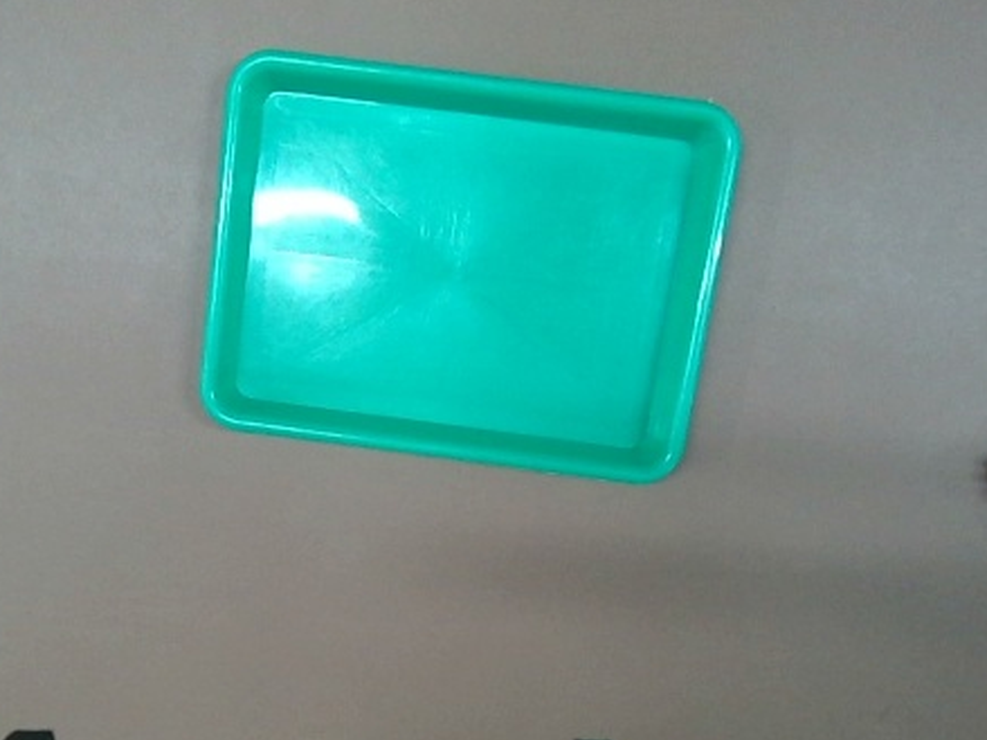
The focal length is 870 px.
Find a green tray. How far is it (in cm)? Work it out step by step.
Position in the image: (466, 268)
Edges: (216, 239), (712, 297)
Span in the image = sqrt((712 - 216)^2 + (297 - 239)^2) = 499 px
Physical span: about 33.6 cm
Depth = focal length * physical span / span in the image = 870 * 33.6 / 499 = 58.6 cm
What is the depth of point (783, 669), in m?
0.650
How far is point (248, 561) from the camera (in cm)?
65.7
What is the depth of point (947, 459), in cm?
61.5
